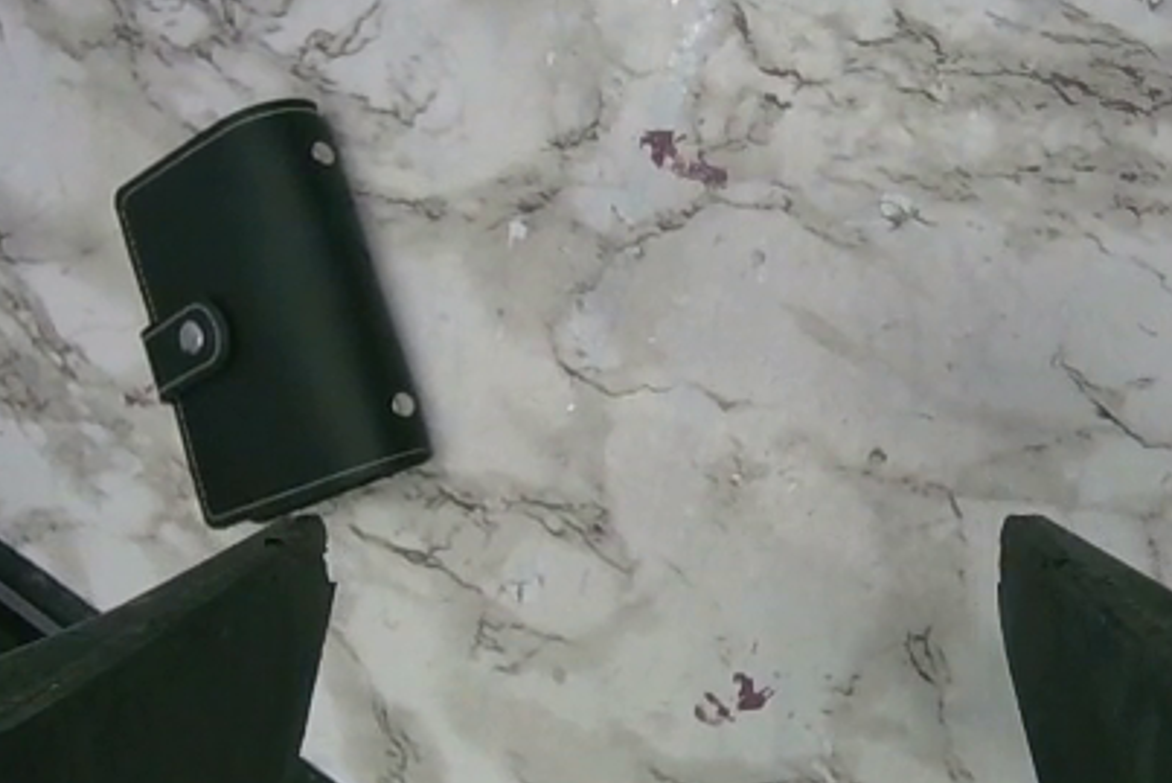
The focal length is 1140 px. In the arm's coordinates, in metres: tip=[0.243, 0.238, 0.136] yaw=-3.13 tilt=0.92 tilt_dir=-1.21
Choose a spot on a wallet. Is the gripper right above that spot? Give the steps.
Wallet: pixel (271, 342)
Spot straight below the gripper: (909, 463)
Gap right in the picture ≈ -0.170 m
Gap up in the picture ≈ 0.032 m
Picture right, in the arm's axes = (cos(yaw), sin(yaw)) = (cos(-3.13), sin(-3.13)) = (-1.000, -0.012)
Picture up, in the arm's axes = (-sin(yaw), cos(yaw)) = (0.012, -1.000)
Move = gap right × picture right + gap up × picture up = -0.170 × (-1.000, -0.012) + 0.032 × (0.012, -1.000) = (0.170, -0.030) m
New position = tip + move = (0.243, 0.238) + (0.170, -0.030) = (0.413, 0.208) m
Distance to move = √(0.170² + (-0.030)²) = 0.173 m
Lined up (within 0.02 m)? 0.173 ≥ 0.02, so no
